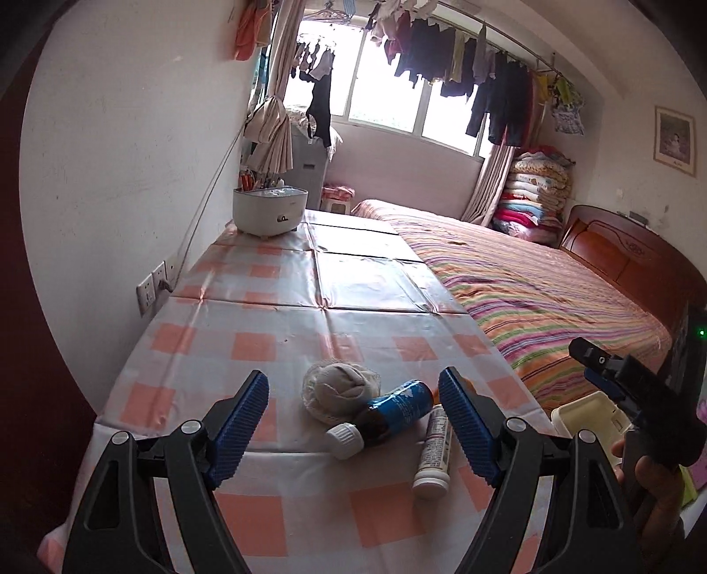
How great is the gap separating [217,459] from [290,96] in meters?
2.395

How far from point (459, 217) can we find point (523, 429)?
3.261 m

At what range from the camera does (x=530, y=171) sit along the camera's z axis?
2156 mm

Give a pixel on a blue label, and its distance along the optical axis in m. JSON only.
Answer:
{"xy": [389, 420], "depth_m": 0.227}

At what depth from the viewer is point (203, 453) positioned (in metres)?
0.065

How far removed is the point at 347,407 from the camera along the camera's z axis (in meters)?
0.249

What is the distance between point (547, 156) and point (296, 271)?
9.514ft

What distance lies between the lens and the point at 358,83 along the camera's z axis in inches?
81.56

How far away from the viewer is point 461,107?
2.265 meters

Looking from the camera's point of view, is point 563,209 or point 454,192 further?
point 454,192

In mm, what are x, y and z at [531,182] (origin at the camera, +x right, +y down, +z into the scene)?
(1833, -1213, 2161)

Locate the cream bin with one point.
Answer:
(579, 413)

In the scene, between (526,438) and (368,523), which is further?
(368,523)

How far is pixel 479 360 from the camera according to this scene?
1.290 ft

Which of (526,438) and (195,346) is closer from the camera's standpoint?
(526,438)

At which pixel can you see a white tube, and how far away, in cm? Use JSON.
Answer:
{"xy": [435, 451], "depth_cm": 21.2}

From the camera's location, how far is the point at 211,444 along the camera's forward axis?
0.220 ft

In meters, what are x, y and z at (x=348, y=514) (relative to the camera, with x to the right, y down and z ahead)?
(-0.004, 0.177, 0.172)

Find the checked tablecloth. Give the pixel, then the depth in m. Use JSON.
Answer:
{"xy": [248, 349], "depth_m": 0.324}

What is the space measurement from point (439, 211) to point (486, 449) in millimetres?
3135

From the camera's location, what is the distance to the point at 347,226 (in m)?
0.915
